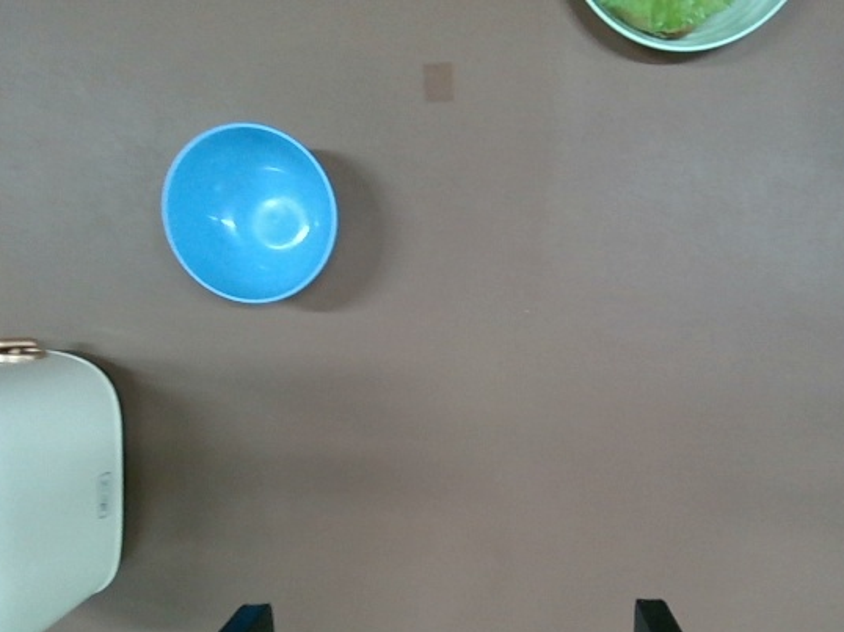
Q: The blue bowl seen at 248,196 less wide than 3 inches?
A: no
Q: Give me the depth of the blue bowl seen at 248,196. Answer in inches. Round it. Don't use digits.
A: twenty inches
